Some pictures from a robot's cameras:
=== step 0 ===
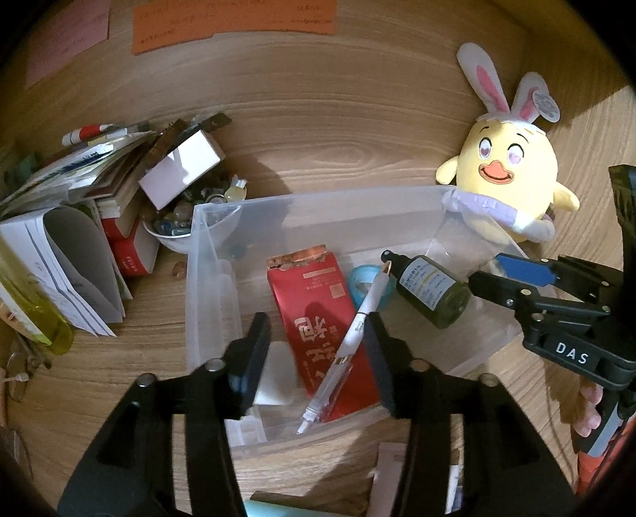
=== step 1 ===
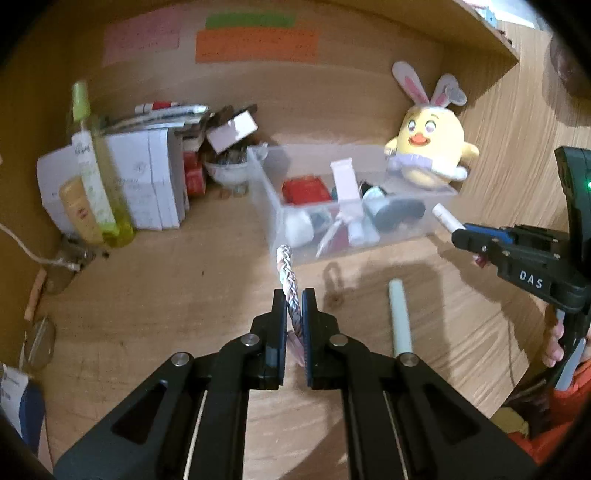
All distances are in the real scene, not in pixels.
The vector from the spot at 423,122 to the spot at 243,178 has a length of 0.349 m.
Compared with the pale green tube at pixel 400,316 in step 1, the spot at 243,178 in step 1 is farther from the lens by 0.147 m.
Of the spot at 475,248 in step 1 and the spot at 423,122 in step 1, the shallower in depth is the spot at 475,248 in step 1.
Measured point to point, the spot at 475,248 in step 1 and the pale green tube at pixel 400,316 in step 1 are 0.092 m apart.
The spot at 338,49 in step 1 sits 0.304 m from the camera.
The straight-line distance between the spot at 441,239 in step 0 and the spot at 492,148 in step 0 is 0.137 m.
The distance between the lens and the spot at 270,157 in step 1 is 0.304 m.
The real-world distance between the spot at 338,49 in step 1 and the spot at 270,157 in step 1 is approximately 0.259 m.
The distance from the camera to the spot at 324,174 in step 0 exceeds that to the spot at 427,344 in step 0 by 0.112 m.
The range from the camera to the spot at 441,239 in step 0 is 0.264 m.
